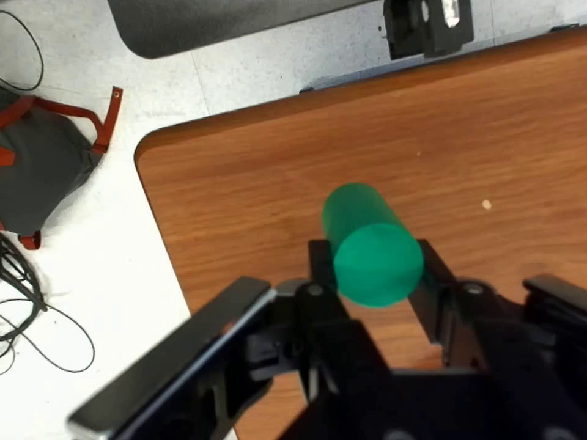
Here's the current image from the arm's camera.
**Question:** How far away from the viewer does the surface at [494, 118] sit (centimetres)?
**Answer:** 22.9 centimeters.

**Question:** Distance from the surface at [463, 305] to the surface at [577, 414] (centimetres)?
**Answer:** 4.6 centimeters.

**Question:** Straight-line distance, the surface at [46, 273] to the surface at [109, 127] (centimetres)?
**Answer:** 52.4 centimeters.

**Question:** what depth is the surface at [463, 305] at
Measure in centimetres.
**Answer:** 12.0 centimeters.

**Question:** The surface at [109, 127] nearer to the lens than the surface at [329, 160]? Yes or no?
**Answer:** No.

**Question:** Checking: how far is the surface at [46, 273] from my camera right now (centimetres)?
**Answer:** 129.1 centimeters.

